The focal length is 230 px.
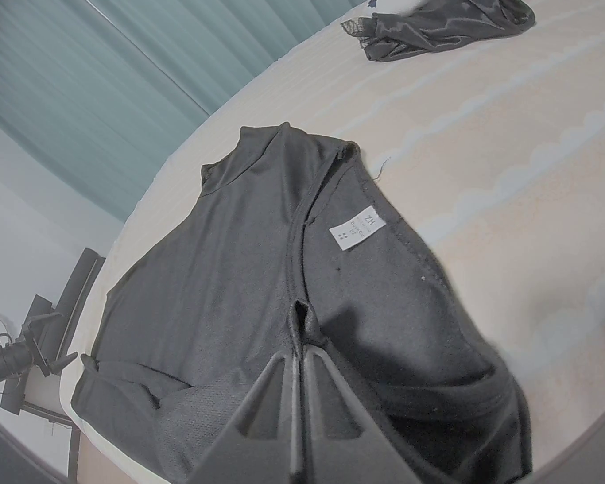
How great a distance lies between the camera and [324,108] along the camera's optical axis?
10.98 inches

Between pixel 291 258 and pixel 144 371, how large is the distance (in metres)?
0.204

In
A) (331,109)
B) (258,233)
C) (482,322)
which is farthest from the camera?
(331,109)

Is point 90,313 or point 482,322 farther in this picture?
point 90,313

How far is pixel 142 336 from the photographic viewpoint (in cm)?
24.6

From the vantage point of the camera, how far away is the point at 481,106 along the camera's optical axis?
5.24 inches

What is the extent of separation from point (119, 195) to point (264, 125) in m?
2.348

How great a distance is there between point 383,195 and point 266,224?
106mm

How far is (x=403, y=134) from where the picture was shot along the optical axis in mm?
169

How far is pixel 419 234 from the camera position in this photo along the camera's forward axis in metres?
0.122

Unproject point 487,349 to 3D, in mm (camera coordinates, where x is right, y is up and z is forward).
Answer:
(75, -44, 74)

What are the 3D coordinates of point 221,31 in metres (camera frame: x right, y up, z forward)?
(-0.486, 1.285, 1.036)

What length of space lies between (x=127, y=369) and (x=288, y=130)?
35.1 cm

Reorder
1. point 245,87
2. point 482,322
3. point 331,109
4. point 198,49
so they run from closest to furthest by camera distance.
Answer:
point 482,322 < point 331,109 < point 245,87 < point 198,49

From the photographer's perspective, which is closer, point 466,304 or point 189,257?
point 466,304

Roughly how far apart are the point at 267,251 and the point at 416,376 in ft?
0.447

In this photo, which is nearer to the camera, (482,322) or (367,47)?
(482,322)

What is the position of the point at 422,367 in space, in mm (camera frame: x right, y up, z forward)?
(51, -53, 85)

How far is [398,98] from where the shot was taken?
0.646ft

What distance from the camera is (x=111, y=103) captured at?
48.41 inches

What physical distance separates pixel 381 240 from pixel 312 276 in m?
0.048

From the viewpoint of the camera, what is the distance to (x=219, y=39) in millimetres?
1071

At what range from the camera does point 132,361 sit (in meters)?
0.231
